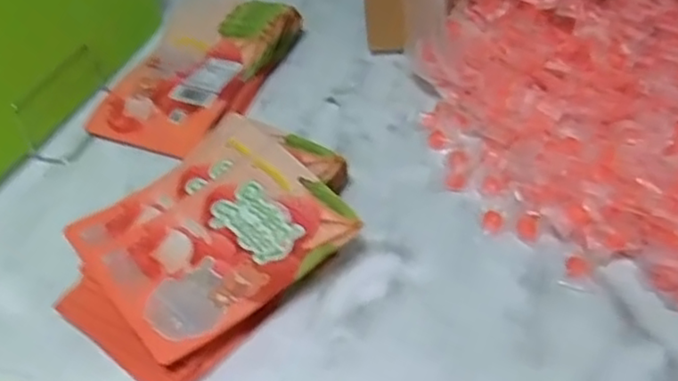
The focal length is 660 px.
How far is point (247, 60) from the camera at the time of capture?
87.8 centimetres

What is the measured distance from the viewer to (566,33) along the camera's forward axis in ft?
2.46

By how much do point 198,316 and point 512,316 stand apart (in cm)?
27.8

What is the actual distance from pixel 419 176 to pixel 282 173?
6.29 inches

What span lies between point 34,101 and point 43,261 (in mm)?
219

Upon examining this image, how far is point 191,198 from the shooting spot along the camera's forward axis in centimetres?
67.4

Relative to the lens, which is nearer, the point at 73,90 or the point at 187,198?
the point at 187,198

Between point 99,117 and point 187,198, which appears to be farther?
point 99,117

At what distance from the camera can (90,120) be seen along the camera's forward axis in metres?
0.82

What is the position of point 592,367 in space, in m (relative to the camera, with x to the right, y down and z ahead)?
(0.213, 0.149, 0.557)

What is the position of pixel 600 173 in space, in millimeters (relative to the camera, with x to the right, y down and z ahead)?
(255, -17, 637)

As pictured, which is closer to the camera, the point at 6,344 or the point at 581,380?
the point at 581,380

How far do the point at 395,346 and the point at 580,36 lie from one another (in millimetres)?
412

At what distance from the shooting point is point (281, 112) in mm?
820

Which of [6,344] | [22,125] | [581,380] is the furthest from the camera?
[22,125]

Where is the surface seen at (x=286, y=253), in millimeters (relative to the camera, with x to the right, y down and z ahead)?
(-48, 58, 615)

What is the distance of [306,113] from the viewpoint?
2.714ft

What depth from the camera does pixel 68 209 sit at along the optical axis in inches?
28.99

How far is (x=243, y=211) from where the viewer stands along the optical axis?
25.70 inches

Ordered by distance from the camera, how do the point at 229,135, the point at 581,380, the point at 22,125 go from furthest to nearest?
the point at 22,125 → the point at 229,135 → the point at 581,380

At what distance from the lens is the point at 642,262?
61.1 cm

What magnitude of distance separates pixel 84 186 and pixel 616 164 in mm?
576

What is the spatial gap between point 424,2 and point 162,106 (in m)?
0.34
